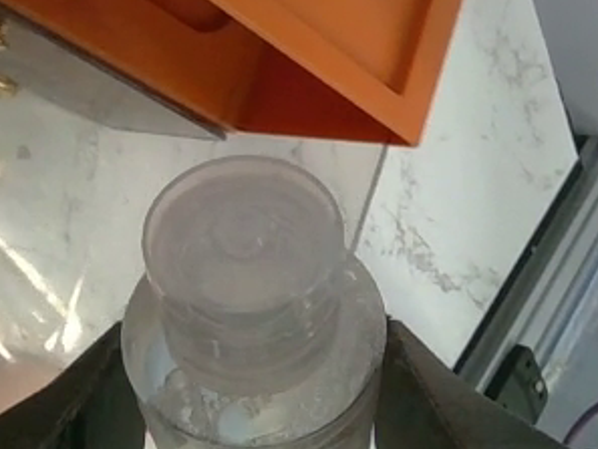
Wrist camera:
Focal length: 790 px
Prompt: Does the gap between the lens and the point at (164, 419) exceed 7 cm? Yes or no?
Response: Yes

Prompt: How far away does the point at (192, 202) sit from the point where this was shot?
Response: About 11.2 cm

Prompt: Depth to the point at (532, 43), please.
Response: About 54.5 cm

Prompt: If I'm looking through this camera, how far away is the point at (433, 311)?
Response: About 50.2 cm

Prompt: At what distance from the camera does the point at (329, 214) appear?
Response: About 11.1 cm

